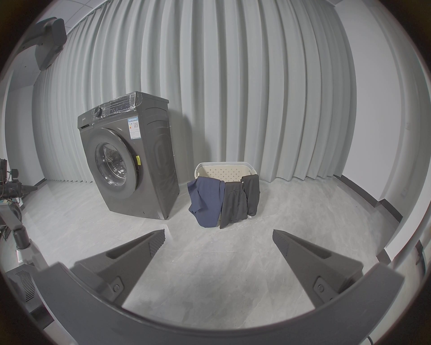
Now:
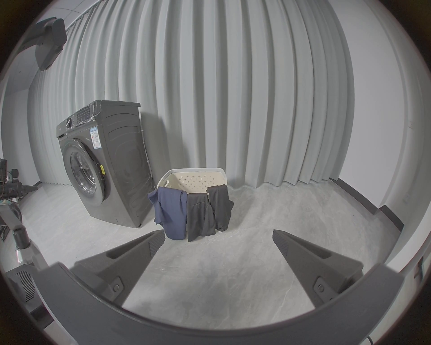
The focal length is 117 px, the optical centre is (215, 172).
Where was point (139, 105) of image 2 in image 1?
[168, 101]
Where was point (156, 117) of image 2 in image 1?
[180, 114]
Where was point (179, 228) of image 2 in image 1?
[214, 214]
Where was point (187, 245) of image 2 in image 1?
[218, 232]
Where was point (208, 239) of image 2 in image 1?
[237, 226]
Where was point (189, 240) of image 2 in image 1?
[221, 227]
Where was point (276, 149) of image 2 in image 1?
[288, 147]
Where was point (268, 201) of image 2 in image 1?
[282, 193]
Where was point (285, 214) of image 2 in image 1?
[299, 204]
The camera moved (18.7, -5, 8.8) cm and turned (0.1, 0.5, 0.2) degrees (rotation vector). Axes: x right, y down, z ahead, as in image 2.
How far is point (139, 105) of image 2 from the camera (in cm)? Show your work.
In image 1: (168, 101)
Lens distortion: too large to triangulate
Depth by eye ≈ 69.6 cm
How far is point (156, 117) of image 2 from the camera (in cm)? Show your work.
In image 1: (180, 114)
Lens distortion: too large to triangulate
Depth by eye ≈ 90.9 cm
